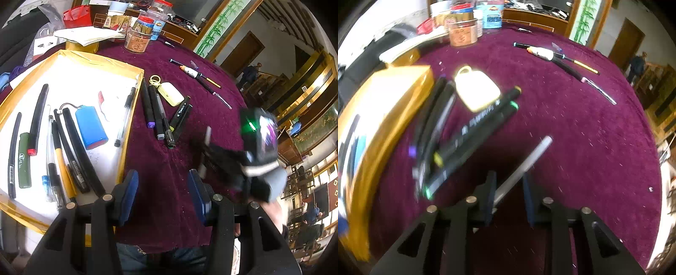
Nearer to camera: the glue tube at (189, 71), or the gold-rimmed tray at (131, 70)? The gold-rimmed tray
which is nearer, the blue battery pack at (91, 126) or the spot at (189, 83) The blue battery pack at (91, 126)
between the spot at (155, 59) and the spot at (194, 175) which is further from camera The spot at (155, 59)
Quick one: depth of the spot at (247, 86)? 270.3 centimetres
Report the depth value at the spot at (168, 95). 28.2 centimetres
